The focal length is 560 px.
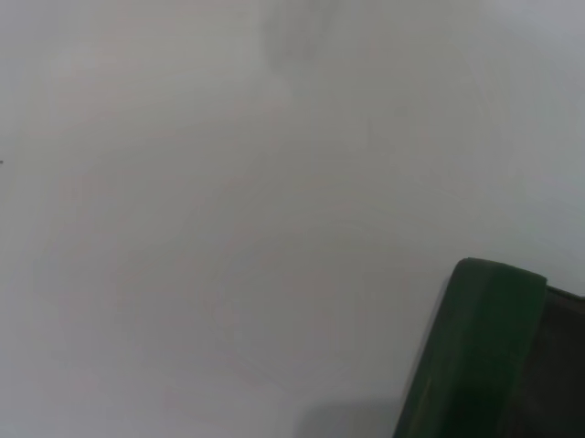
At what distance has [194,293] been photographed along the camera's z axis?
30.2 cm

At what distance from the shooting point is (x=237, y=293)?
293 mm

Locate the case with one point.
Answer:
(475, 347)

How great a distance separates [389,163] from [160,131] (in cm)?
13.4

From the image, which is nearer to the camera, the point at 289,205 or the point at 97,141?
the point at 289,205

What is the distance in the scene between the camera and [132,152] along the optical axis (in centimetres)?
32.6

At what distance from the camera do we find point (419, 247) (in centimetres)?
26.1

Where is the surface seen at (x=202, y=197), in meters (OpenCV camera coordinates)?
(-0.046, -0.013, 0.306)

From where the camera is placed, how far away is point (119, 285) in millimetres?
322

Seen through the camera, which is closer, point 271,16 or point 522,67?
point 522,67

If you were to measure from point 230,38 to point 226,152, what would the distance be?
0.064 metres

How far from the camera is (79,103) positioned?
345mm

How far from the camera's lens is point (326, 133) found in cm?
28.4

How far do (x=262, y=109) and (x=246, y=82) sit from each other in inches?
0.73

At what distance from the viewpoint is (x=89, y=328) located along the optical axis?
1.070 feet

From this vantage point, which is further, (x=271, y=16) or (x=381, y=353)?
(x=271, y=16)

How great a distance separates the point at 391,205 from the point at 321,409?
0.340 feet

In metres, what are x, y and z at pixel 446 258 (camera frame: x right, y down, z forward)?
(0.073, 0.017, 0.255)
